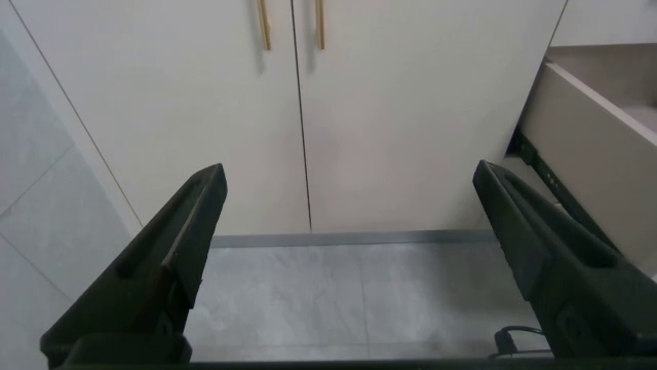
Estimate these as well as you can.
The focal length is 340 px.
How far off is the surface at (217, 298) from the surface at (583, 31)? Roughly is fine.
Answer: 94 cm
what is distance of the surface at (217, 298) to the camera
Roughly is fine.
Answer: 84 cm
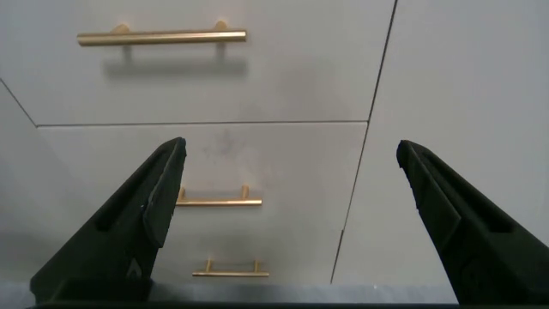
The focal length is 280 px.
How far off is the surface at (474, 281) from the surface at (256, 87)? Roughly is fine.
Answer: 28 cm
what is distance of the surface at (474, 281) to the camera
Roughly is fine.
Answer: 8 cm
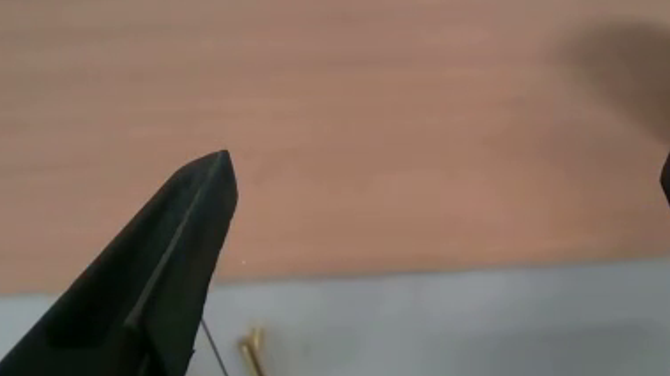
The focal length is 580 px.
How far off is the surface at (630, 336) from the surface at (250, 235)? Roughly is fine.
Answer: 32 cm
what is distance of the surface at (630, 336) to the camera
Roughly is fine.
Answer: 45 cm
